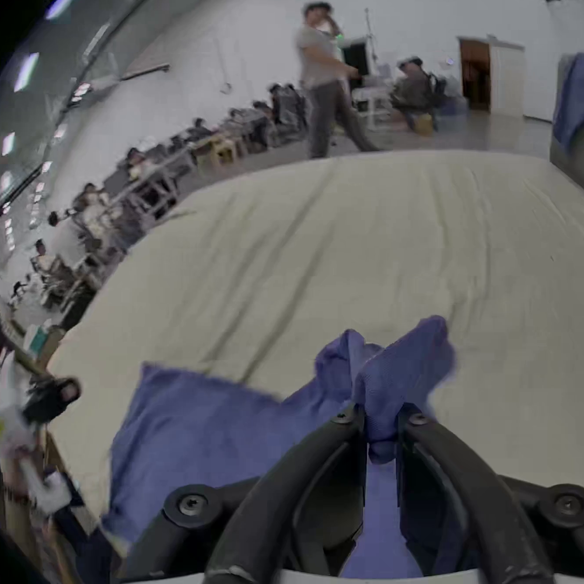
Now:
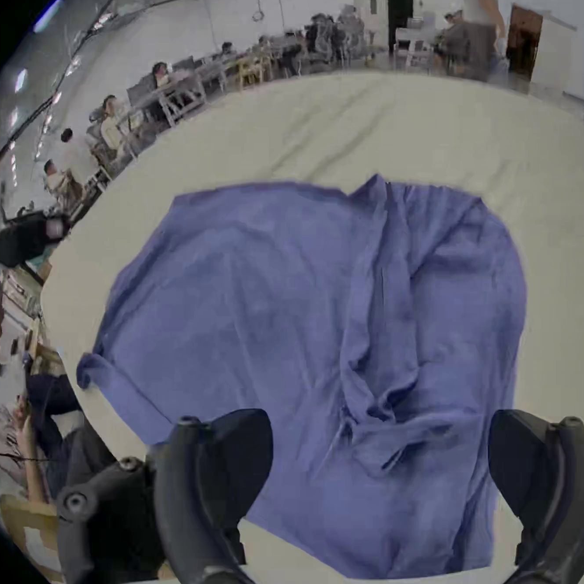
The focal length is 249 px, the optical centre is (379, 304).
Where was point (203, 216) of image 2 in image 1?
[170, 404]
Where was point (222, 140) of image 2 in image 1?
[179, 280]
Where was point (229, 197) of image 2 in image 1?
[187, 385]
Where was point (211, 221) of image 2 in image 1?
[177, 414]
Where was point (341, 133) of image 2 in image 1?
[283, 286]
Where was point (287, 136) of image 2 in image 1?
[233, 290]
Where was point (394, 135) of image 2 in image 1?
[336, 287]
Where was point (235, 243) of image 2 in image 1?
[201, 450]
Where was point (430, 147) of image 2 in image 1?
[373, 302]
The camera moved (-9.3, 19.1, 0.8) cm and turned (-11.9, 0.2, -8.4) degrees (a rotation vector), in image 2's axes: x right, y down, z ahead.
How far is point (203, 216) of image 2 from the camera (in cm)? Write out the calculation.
Match in image 1: (170, 404)
Lens distortion: too large to triangulate
Estimated depth ~ 31.3 cm
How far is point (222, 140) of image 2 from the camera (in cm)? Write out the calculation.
Match in image 1: (179, 280)
Lens distortion: too large to triangulate
Estimated depth ~ 47.8 cm
